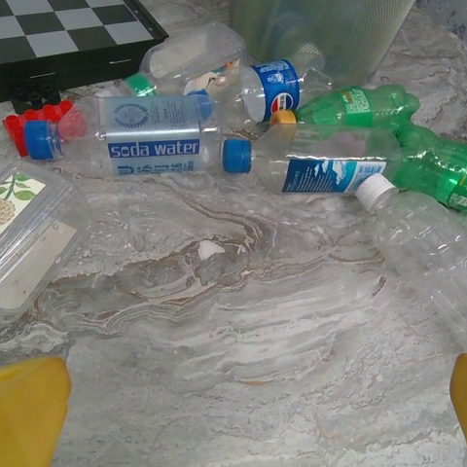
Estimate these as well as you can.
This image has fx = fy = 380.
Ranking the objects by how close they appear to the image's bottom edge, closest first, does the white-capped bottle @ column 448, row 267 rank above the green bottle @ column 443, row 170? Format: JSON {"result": "yes"}
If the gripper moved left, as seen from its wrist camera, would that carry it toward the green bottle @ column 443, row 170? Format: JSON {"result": "no"}
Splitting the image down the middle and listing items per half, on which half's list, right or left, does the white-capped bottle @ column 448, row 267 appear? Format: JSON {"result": "right"}
